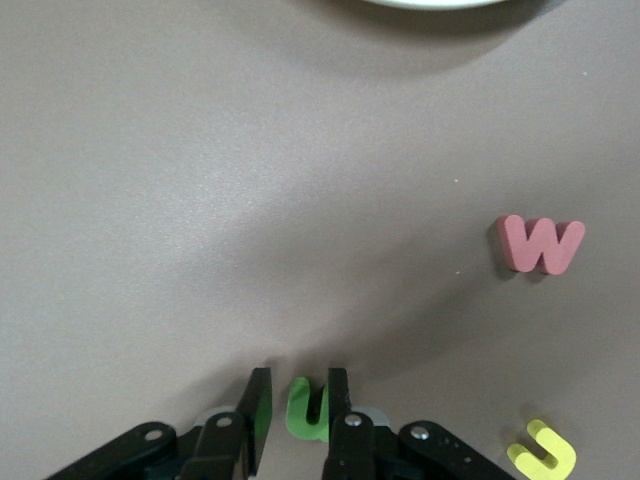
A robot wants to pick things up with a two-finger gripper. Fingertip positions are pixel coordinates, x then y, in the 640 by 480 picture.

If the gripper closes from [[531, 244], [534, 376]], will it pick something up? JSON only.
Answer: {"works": false, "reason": "finger_hits_object"}

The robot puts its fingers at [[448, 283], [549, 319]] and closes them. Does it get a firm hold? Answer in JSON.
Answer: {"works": false, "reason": "misses"}

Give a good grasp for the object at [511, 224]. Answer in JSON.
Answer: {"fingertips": [[523, 294], [543, 192]]}

